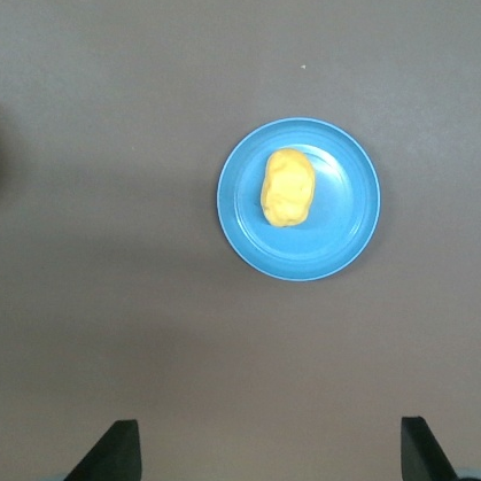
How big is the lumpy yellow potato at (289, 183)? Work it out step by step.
Real span: about 9.1 cm
Opposite edges: (280, 227), (296, 150)
Apparent span = sqrt((296 - 280)^2 + (227 - 150)^2) = 79 px
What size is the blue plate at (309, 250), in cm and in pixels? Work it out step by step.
Real span: about 19.8 cm
Opposite edges: (241, 141), (356, 257)
Apparent span = sqrt((356 - 241)^2 + (257 - 141)^2) = 163 px
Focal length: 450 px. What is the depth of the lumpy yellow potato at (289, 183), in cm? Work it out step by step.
Distance from the camera = focal length * real span / apparent span = 450 * 9.1 / 79 = 51.8 cm
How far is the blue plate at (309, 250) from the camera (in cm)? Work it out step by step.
Distance from the camera = focal length * real span / apparent span = 450 * 19.8 / 163 = 54.7 cm
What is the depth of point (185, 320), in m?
0.606
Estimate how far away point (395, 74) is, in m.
0.520
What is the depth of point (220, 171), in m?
0.557
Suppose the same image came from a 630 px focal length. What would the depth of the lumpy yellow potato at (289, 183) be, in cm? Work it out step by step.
Distance from the camera = focal length * real span / apparent span = 630 * 9.1 / 79 = 72.6 cm
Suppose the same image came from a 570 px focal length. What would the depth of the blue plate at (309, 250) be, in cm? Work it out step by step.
Distance from the camera = focal length * real span / apparent span = 570 * 19.8 / 163 = 69.2 cm
